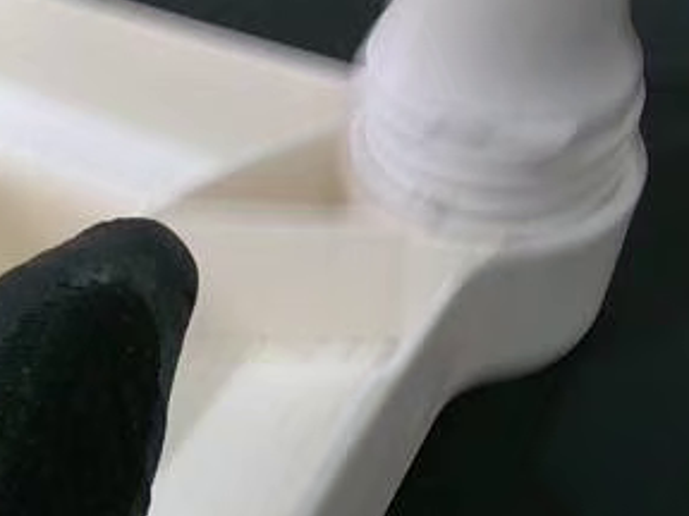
Please tell me the depth of the spot at x=419, y=349 as seen from the camera. No need to be exact.
Answer: about 19 centimeters
Who's closer to the camera, the spot at x=34, y=378 or the spot at x=185, y=280?
Answer: the spot at x=34, y=378
depth of the spot at x=151, y=447
No need to be exact.
Answer: about 9 centimeters
